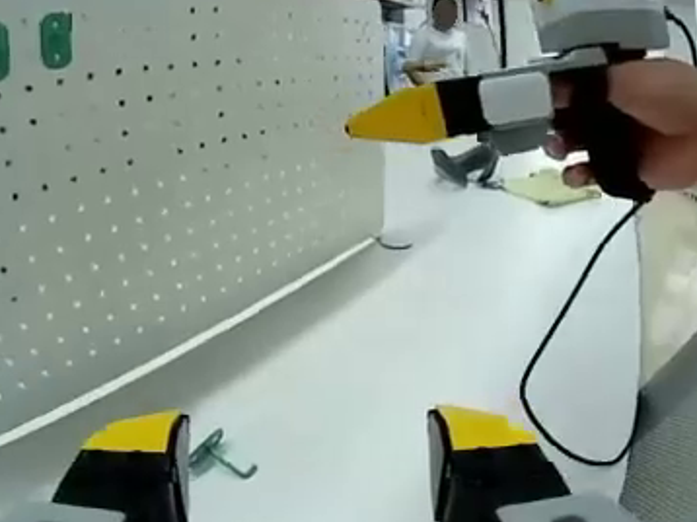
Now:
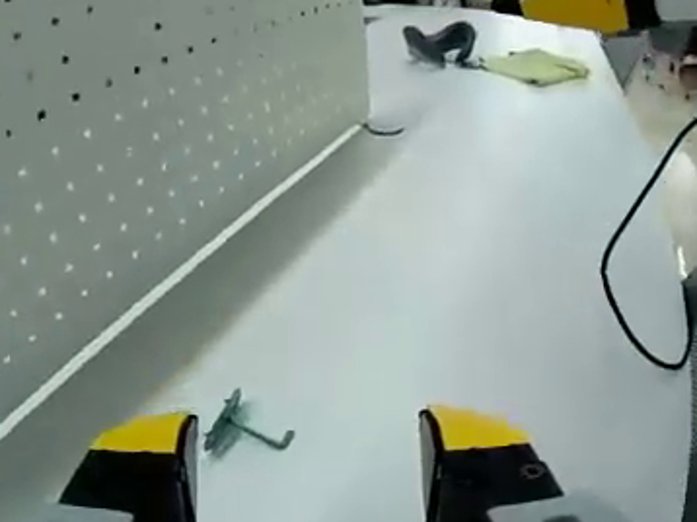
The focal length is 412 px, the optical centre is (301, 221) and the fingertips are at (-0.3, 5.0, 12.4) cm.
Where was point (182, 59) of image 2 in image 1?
[217, 171]
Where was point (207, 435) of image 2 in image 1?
[187, 458]
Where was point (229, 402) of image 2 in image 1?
[210, 437]
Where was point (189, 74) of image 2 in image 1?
[222, 184]
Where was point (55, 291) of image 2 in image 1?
[70, 344]
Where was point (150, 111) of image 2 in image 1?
[183, 212]
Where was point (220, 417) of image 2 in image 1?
[202, 445]
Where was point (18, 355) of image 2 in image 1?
[31, 384]
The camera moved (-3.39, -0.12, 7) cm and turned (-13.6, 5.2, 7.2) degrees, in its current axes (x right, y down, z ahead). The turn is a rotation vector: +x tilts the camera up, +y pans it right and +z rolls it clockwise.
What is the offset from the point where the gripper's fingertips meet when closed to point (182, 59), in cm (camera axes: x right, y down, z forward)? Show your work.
Match in image 1: (217, 171)
Lens distortion: too large to triangulate
Estimated depth ≈ 28.5 cm
Right of the camera ≈ -9.0 cm
Down from the camera ≈ -12.2 cm
From the fingertips = (right, down, depth) - fingertips = (-9.0, -12.2, 28.5) - (-0.3, 5.0, 12.4) = (-8.7, -17.2, 16.1) cm
If I closed now, would that point be between the fingertips? no
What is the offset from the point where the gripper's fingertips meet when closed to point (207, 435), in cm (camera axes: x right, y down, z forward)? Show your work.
Match in image 1: (187, 458)
Lens distortion: too large to triangulate
Estimated depth ≈ 21.0 cm
Right of the camera ≈ -5.4 cm
Down from the camera ≈ 12.3 cm
From the fingertips = (right, down, depth) - fingertips = (-5.4, 12.3, 21.0) - (-0.3, 5.0, 12.4) = (-5.1, 7.3, 8.6) cm
If I closed now, would that point be between the fingertips? no
